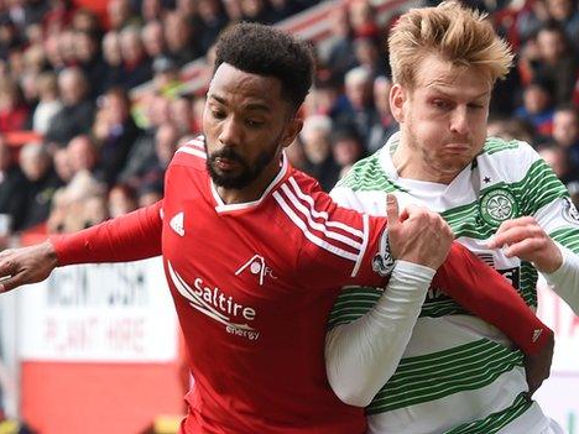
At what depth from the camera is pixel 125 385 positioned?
2026 centimetres

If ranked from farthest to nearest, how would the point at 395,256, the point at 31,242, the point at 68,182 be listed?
the point at 68,182 > the point at 31,242 > the point at 395,256

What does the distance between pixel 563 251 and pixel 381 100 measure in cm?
1531

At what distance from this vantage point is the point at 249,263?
24.9 feet

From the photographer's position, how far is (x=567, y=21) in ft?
74.5

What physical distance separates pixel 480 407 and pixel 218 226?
955 mm

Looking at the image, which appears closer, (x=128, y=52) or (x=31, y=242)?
(x=31, y=242)

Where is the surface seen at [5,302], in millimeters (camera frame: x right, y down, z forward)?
(-2152, 647, 21792)

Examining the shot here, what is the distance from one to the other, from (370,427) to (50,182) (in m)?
20.4

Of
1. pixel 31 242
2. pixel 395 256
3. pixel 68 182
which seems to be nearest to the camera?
pixel 395 256

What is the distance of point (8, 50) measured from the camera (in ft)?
125

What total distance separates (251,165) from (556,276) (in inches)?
33.3

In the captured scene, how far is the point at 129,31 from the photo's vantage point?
3212cm

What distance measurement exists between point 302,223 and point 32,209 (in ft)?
69.4

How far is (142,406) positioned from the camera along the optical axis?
20.0 m

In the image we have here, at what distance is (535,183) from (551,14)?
597 inches

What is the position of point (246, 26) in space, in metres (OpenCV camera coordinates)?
(-0.12, -0.51, 7.74)

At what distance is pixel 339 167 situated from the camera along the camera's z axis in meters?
21.7

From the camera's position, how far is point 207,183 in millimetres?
7866

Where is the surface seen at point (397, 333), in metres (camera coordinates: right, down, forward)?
(0.28, 0.30, 7.42)

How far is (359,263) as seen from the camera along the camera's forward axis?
7.45 metres

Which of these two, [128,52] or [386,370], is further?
[128,52]
